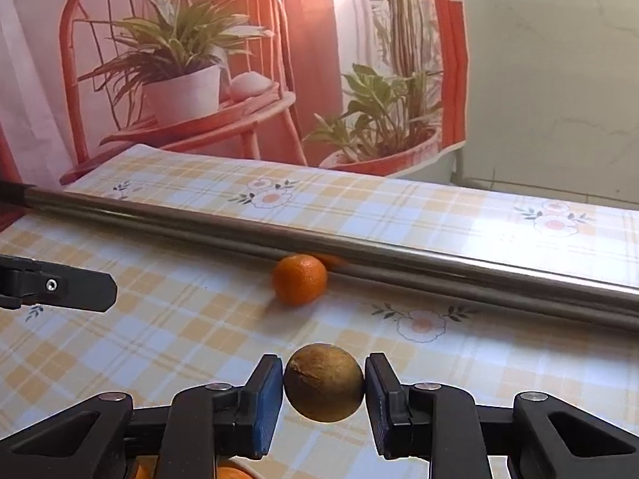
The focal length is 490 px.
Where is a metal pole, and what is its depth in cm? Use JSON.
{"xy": [560, 296], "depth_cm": 27.5}
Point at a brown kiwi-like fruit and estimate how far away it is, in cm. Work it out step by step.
Pixel: (322, 375)
Opposite edges: (324, 344), (324, 422)
Size in pixels = 422 - 344 = 78 px
Physical size: about 2.1 cm
Distance from the camera = focal length * physical size / size in pixels = 490 * 2.1 / 78 = 13.2 cm
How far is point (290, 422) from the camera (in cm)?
25.5
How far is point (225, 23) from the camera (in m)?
0.764
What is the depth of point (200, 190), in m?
0.514
